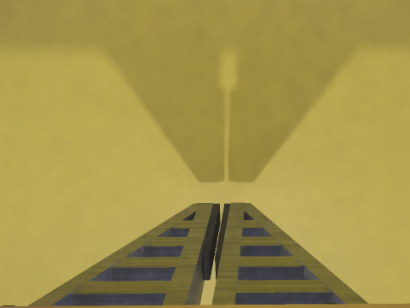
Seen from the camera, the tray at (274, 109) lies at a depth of 4.5 inches.
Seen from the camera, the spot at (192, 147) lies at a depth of 4.7 inches.
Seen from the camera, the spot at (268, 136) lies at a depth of 4.6 inches.
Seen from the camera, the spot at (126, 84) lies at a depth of 4.5 inches.
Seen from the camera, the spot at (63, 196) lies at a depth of 5.0 inches.
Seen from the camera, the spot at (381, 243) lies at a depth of 4.8 inches.
